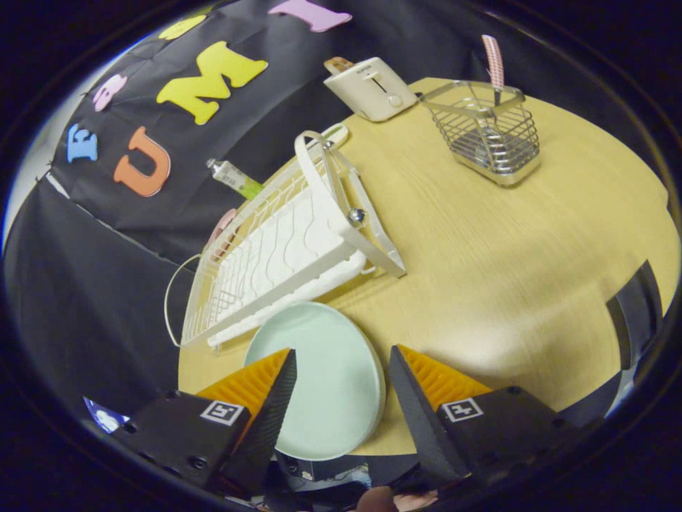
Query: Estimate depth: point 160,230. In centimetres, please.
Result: Approx. 86.0 cm
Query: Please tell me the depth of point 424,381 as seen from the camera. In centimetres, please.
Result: Approx. 9.2 cm
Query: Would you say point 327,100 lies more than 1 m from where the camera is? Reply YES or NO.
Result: NO
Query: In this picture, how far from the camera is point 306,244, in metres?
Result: Approx. 0.324 m
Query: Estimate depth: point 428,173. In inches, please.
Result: Approx. 10.2 in
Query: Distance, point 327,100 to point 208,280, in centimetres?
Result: Approx. 75.5 cm
